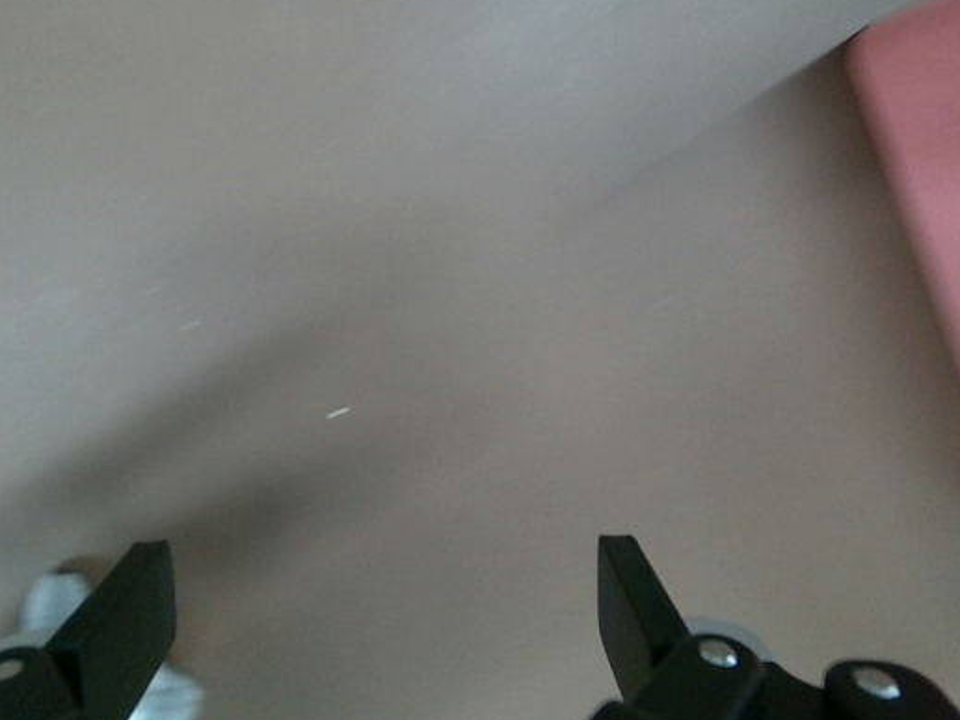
Q: How far are the fingers' ends from the pink bin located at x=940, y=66? Reply in plain English.
A: Close to 0.285 m.
